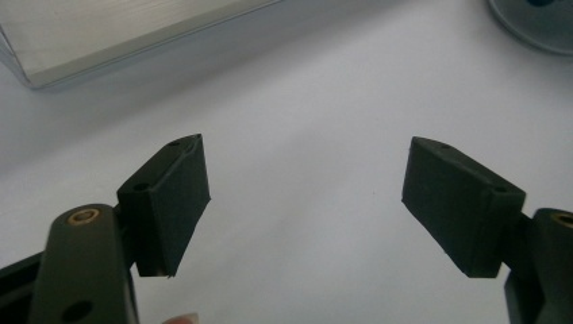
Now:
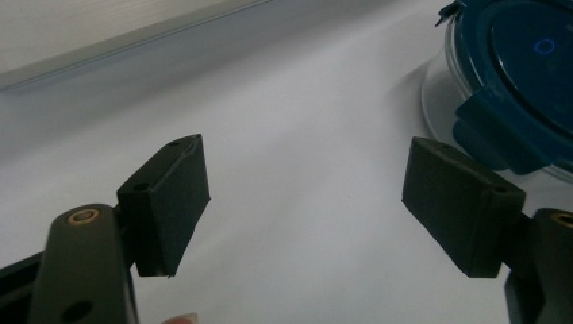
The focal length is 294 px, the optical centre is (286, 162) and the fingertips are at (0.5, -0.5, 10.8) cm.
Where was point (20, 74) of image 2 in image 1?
[55, 73]
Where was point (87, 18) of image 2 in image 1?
[116, 18]
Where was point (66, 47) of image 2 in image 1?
[97, 47]
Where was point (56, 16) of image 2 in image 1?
[88, 17]
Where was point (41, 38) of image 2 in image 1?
[74, 38]
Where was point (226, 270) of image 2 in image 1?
[233, 269]
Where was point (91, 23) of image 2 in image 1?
[119, 23]
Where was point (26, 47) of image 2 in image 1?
[61, 47]
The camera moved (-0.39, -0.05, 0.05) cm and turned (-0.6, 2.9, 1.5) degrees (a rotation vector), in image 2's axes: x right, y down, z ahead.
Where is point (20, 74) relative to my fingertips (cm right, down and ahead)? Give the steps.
Same point in image 1: (55, 73)
Lens distortion: small
With the camera's turn undone = (55, 73) rotated by (0.6, -2.9, -1.5) degrees = (27, 72)
Shift in x = 27 - 20 = 7 px, too small to triangulate
Depth by eye ≈ 16.6 cm
Right of the camera = (x - centre x) · depth / focal length = (20 - 286) · 16.6 / 294 = -15.0 cm
Down from the camera = (y - centre y) · depth / focal length = (74 - 162) · 16.6 / 294 = -5.0 cm
Offset = (right, down, depth) - fingertips = (-15.0, -5.0, 16.6) - (0.5, -0.5, 10.8) = (-15.5, -4.5, 5.8) cm
Would the fingertips close on that exact spot? no
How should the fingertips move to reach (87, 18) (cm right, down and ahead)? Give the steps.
Same point in image 1: (116, 18)
Lens distortion: small
With the camera's turn undone = (116, 18) rotated by (0.6, -2.9, -1.5) degrees = (91, 14)
Shift in x = 91 - 87 = 4 px, too small to triangulate
Depth by eye ≈ 18.5 cm
Right of the camera ≈ -12.7 cm
Down from the camera ≈ -9.2 cm
Offset = (right, down, depth) - fingertips = (-12.7, -9.2, 18.5) - (0.5, -0.5, 10.8) = (-13.2, -8.7, 7.7) cm
Would the fingertips close on that exact spot? no
